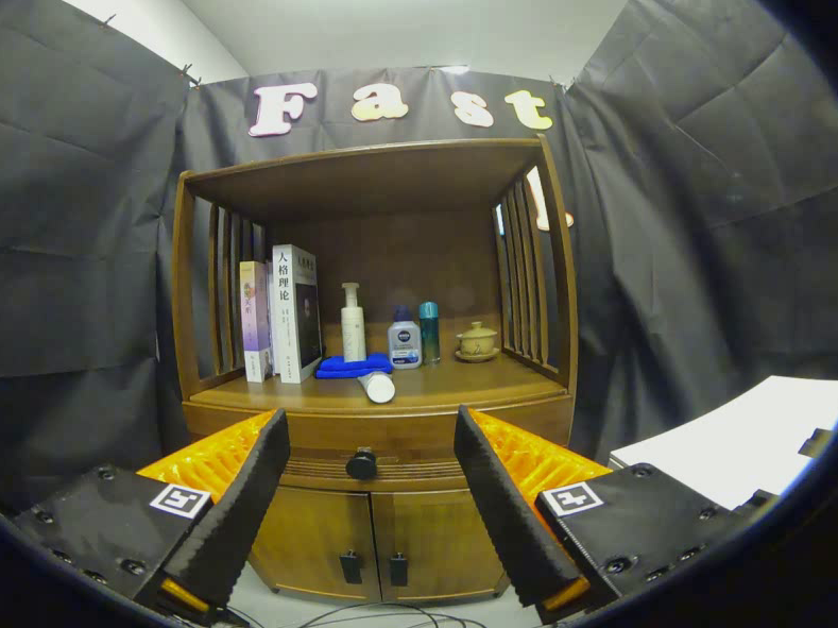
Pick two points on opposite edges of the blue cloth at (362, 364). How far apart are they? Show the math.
Physical size ≈ 13.3 cm
Edge pixels: (317, 368), (391, 363)
Size in the image = √((391 - 317)² + (368 - 363)²) = 74 px
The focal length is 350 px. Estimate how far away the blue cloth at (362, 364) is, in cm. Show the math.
Distance = focal length × physical size / size in the image = 350 × 13.3 / 74 = 62.9 cm
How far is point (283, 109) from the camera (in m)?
1.410
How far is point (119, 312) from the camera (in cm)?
79.7
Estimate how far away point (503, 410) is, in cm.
38.1
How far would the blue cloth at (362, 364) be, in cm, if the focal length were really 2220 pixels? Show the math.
Distance = focal length × physical size / size in the image = 2220 × 13.3 / 74 = 399.0 cm
